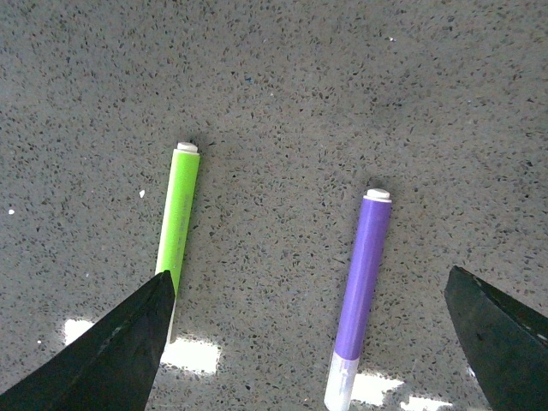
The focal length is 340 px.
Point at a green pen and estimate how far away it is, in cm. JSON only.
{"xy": [177, 223], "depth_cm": 19.7}
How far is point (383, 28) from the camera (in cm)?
18.3
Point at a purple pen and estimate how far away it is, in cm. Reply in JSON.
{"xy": [361, 295], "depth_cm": 19.0}
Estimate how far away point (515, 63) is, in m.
0.175
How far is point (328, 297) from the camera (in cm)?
19.7
